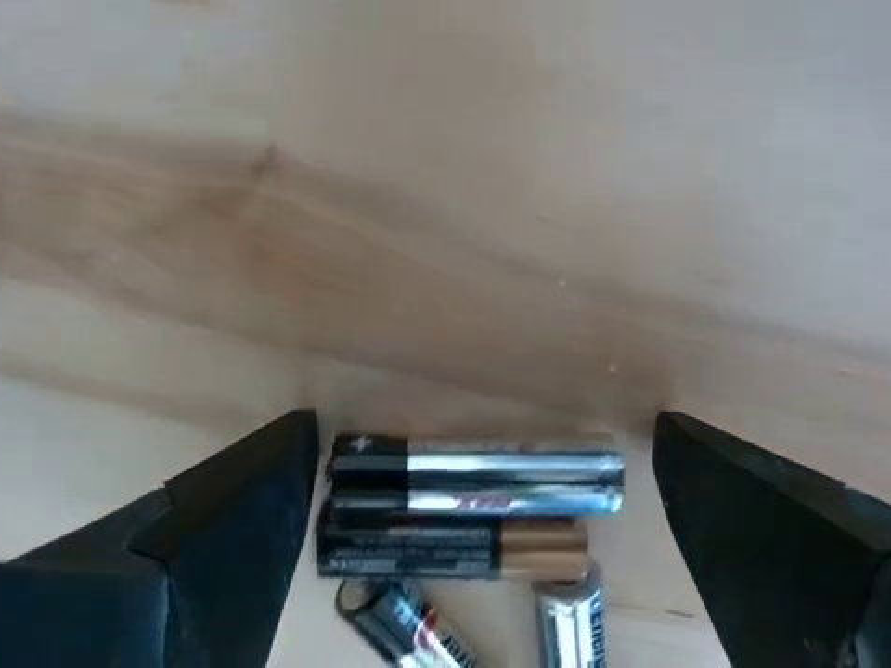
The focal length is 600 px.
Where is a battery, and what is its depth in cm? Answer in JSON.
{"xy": [568, 602], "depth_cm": 11.3}
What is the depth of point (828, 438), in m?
0.109
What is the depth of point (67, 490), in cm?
10.9
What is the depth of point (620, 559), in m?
0.119
